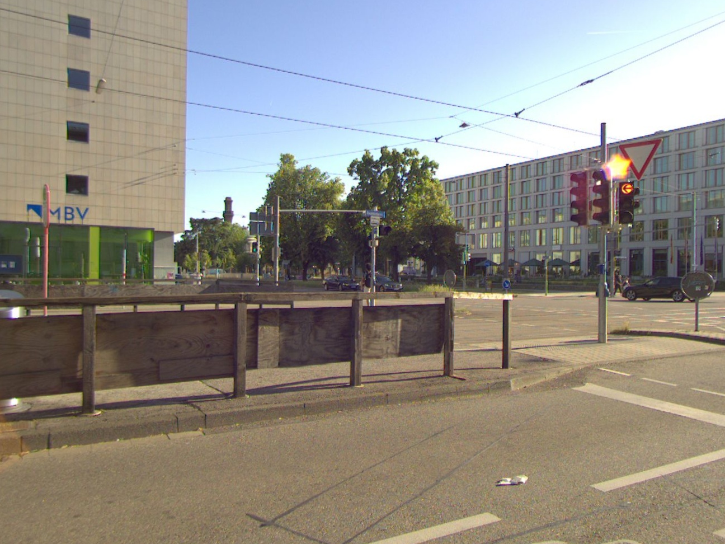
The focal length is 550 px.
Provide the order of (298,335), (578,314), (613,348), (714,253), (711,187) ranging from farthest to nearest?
(711,187) → (714,253) → (578,314) → (613,348) → (298,335)

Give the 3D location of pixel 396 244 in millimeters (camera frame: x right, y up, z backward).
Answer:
(3905, 3006, -62857)

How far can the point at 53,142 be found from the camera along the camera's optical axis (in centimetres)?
3467

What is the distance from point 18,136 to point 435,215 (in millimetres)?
38092

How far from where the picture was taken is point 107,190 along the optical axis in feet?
119

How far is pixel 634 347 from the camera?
10.6 metres

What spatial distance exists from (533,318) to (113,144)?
30.9 meters

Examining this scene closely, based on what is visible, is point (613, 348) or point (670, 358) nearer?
point (670, 358)

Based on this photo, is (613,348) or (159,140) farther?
(159,140)

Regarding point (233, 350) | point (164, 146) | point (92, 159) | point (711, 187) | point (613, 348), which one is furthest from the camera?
point (711, 187)

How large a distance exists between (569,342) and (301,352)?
264 inches

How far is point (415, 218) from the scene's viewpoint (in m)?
58.7

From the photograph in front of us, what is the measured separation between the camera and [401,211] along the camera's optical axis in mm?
62856

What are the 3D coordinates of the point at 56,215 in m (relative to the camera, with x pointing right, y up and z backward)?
(-17.60, 3.14, -31.32)

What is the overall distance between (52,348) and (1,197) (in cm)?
3469

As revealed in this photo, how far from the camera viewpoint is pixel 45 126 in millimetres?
34422

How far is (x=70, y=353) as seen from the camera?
4951mm

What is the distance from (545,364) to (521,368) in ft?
2.09

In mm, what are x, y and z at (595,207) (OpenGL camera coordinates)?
(4987, 1323, -11885)

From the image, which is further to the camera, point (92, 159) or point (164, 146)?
point (164, 146)

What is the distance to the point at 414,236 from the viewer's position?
197 ft

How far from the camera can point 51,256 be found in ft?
102

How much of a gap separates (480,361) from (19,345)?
5.92 m
